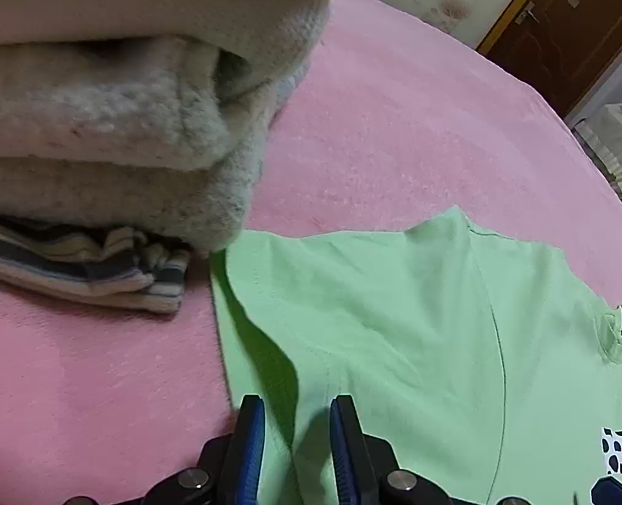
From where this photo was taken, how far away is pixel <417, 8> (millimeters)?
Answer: 1573 millimeters
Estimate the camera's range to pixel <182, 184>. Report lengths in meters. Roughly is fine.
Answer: 0.12 meters
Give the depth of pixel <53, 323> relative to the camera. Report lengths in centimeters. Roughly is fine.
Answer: 12 centimeters
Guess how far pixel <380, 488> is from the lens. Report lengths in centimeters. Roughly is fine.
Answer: 7 centimeters
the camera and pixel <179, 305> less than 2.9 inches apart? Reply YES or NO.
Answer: NO
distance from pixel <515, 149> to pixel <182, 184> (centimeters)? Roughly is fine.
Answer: 49 centimeters
